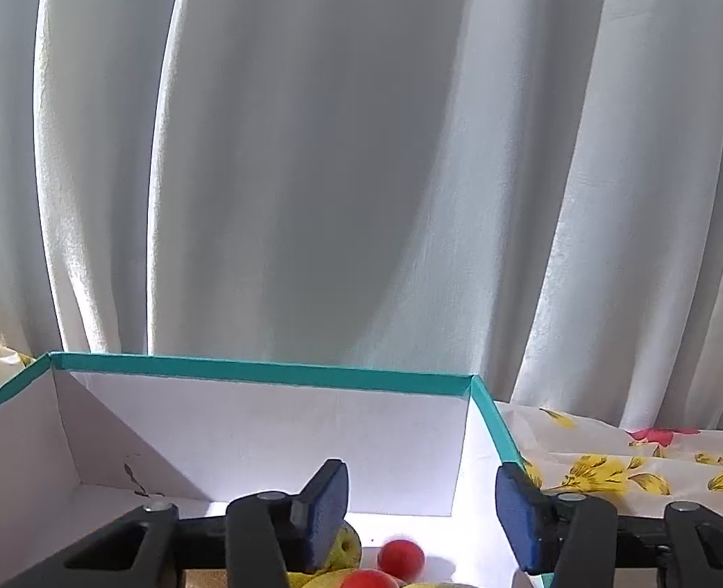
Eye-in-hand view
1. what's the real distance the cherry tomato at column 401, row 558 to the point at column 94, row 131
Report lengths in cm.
39.9 cm
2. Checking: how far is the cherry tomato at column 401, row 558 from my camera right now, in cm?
26.3 cm
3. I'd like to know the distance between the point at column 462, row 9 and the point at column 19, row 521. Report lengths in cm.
48.0 cm
